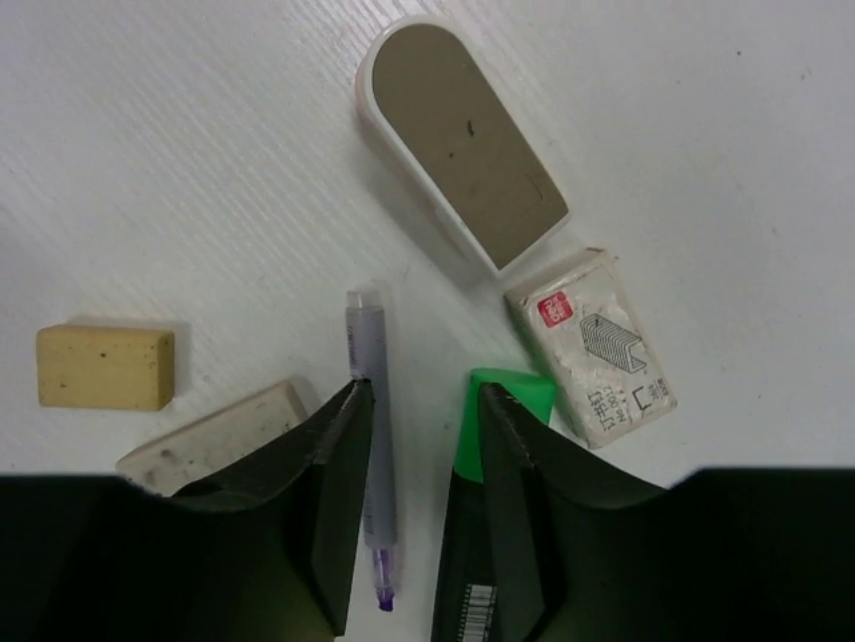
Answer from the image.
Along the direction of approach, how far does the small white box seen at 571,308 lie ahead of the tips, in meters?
0.020 m.
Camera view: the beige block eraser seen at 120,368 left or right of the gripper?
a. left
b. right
a
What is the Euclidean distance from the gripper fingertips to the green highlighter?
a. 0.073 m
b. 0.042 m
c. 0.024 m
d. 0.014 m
a
